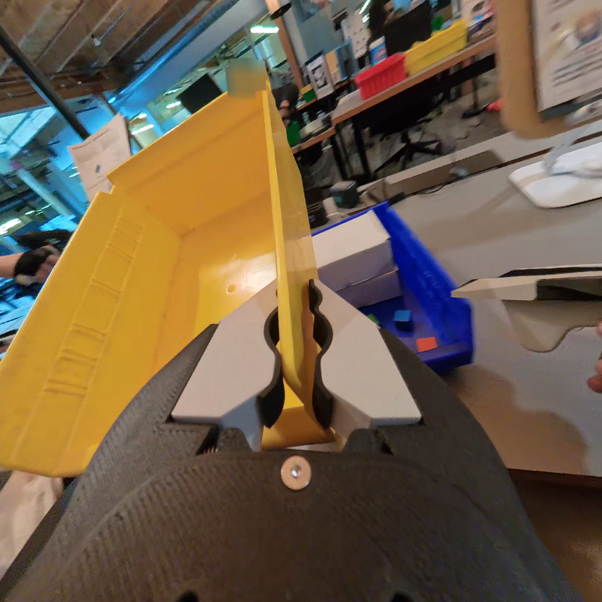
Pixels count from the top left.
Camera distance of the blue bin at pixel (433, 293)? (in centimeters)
31.9 centimeters
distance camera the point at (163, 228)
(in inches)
12.7 inches
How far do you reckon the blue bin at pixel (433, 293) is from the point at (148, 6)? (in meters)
7.848 meters
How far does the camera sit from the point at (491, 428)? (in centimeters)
25.1 centimeters
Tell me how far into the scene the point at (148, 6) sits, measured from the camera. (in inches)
190.3 inches
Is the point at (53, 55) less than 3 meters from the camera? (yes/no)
no
